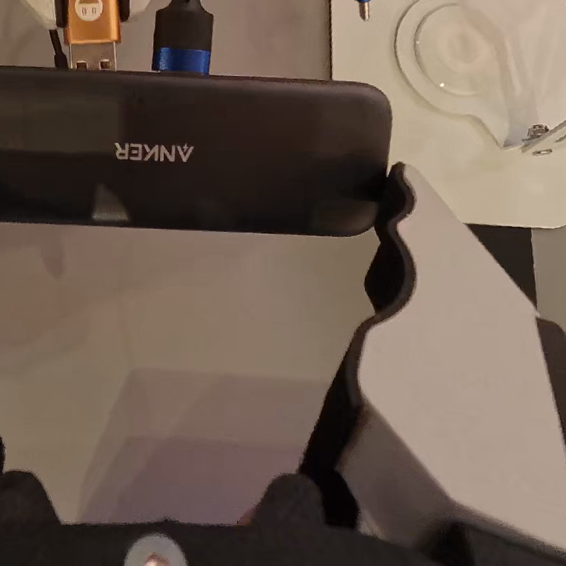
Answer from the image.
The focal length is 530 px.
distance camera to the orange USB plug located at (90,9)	0.116 meters.
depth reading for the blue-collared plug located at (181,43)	0.124 meters.
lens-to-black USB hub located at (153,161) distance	0.127 meters.
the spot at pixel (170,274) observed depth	0.314 meters.
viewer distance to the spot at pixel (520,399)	0.083 meters.
